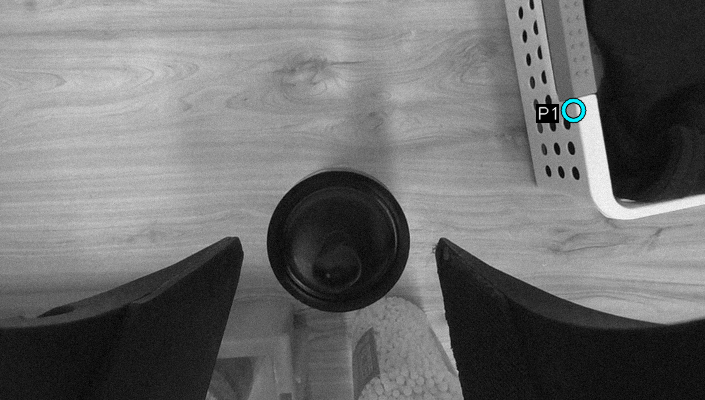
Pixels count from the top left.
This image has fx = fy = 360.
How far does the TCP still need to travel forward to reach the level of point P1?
0.07 m
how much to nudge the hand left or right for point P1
right 0.12 m
